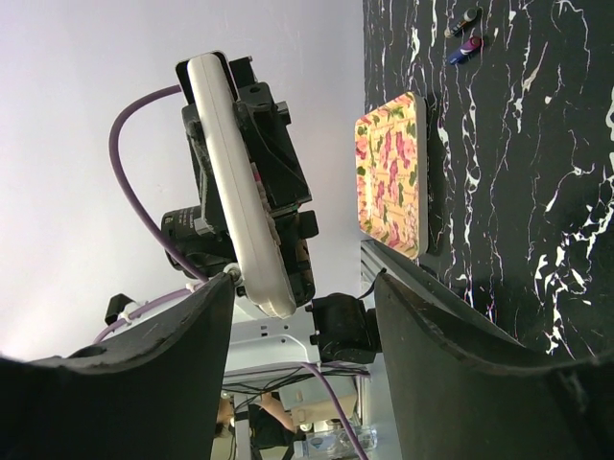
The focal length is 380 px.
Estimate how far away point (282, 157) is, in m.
0.240
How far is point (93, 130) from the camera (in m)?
0.705
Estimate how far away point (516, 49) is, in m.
0.291
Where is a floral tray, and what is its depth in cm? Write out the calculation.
Pixel: (390, 133)
Opposite edges: (390, 102), (392, 248)
Apparent size = √((392 − 390)² + (248 − 102)²) = 146 px
Real size ≈ 21.5 cm
Distance = focal length × real size ÷ apparent size = 380 × 21.5 ÷ 146 = 56.0 cm
